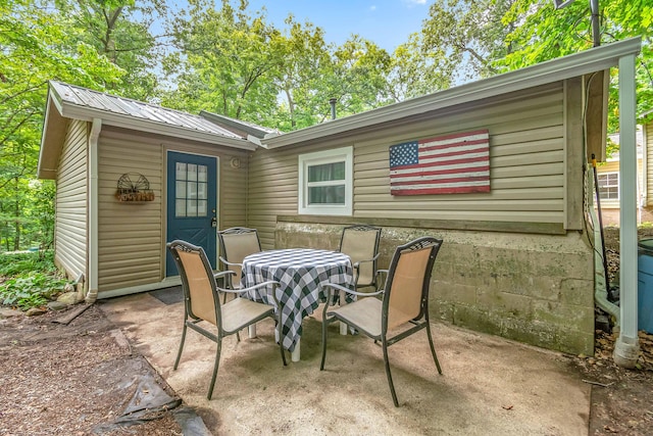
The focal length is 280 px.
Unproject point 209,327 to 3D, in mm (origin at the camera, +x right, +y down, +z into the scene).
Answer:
(-1177, 1100, 2859)

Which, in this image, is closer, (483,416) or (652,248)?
(483,416)

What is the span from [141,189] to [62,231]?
3.07 meters

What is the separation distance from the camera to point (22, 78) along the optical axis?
621 centimetres

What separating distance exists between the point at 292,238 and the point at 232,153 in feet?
7.02

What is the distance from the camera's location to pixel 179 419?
166 cm

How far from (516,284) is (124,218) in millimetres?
5080

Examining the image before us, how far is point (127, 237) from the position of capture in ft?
13.9

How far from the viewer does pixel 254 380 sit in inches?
81.6

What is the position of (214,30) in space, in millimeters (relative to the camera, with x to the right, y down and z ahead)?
(-4388, -7373, 11148)

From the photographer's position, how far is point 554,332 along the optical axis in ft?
8.28

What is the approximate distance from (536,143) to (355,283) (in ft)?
7.31

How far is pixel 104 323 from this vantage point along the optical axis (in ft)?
10.6

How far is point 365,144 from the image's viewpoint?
402cm

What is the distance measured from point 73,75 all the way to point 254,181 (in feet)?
14.9

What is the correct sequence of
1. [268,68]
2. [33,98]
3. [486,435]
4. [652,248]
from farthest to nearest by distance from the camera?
[268,68]
[33,98]
[652,248]
[486,435]

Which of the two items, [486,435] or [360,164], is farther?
[360,164]

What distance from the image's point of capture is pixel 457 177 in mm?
3176

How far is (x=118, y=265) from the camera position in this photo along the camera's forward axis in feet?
13.6

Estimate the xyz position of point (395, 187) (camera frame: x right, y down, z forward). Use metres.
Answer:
(0.89, -0.40, 3.69)

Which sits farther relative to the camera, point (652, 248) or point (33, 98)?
point (33, 98)

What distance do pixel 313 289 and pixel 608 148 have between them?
872cm

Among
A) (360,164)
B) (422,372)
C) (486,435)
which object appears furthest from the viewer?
(360,164)
